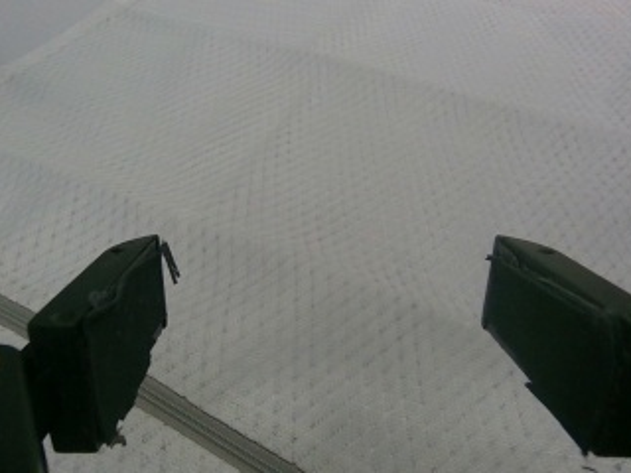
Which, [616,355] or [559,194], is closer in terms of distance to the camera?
[616,355]

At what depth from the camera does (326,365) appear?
157mm

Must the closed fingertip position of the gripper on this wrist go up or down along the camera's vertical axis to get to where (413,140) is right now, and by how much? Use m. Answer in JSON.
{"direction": "up", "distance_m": 0.058}

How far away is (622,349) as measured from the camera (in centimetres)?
6.7

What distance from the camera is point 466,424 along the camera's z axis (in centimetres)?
14.8

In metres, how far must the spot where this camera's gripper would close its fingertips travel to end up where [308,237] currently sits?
0.079

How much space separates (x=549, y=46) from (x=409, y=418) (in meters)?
0.283

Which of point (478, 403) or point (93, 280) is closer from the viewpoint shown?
point (93, 280)

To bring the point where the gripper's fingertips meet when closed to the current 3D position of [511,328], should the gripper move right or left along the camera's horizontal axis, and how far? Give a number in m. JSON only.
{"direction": "right", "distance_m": 0.038}

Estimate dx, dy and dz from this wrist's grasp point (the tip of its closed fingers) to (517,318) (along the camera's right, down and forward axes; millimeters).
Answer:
(39, 10, -25)

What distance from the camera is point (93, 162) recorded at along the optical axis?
21.5cm

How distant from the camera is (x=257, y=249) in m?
0.186

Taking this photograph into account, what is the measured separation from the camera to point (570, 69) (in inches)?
11.36

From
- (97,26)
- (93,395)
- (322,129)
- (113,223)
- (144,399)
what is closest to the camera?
(93,395)

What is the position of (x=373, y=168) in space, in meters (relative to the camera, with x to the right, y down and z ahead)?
(0.029, -0.035, 0.220)

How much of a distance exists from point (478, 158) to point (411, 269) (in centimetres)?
8.4

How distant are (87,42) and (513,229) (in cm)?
30.0

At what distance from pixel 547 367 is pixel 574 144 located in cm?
20.2

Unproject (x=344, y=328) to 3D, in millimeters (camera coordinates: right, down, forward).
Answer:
(11, 35, 166)

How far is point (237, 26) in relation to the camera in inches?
12.19

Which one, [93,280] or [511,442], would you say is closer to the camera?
[93,280]

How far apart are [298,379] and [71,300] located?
0.100m

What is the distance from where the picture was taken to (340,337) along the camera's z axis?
0.163 metres

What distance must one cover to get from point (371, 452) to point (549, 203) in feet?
0.480

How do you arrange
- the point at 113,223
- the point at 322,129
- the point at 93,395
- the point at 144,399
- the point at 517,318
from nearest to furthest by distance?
the point at 93,395 < the point at 517,318 < the point at 144,399 < the point at 113,223 < the point at 322,129

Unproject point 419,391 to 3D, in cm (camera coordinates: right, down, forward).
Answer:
(3.6, 5.5, 15.4)

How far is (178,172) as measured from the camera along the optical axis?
21.3cm
